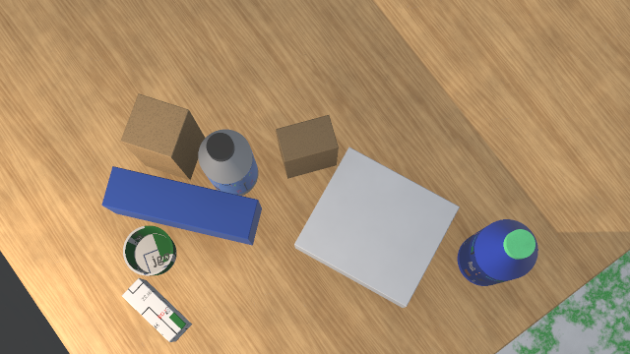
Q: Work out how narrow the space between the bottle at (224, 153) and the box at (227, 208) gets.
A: About 0.5 cm
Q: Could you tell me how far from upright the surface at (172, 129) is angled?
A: About 90 degrees
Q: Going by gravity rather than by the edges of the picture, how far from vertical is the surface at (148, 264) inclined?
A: About 89 degrees
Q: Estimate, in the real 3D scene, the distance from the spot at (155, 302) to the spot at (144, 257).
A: About 7.8 cm
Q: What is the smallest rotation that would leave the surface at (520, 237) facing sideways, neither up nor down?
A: About 90 degrees
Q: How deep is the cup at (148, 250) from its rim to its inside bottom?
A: About 4.3 cm
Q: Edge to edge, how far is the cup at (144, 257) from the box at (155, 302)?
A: About 0.4 cm
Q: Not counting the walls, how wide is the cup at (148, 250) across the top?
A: About 5.5 cm
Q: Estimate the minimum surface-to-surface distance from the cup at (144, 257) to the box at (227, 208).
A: About 0.8 cm
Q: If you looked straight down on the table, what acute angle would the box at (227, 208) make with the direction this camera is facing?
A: About 76 degrees
